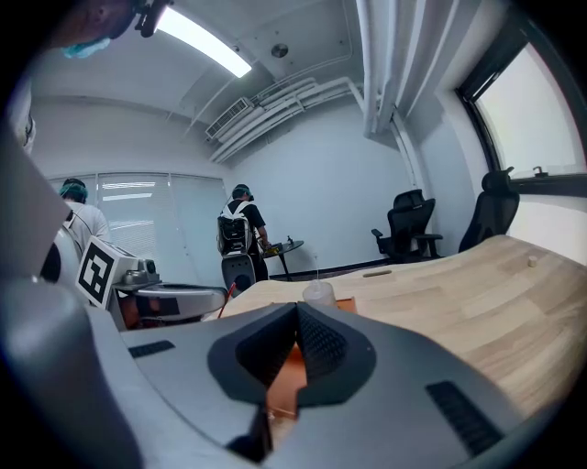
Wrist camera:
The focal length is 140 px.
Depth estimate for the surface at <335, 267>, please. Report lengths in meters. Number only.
2.23
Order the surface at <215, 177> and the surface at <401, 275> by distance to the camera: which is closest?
surface at <401, 275>
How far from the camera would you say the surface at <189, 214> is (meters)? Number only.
1.86
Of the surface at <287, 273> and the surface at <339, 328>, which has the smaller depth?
surface at <339, 328>
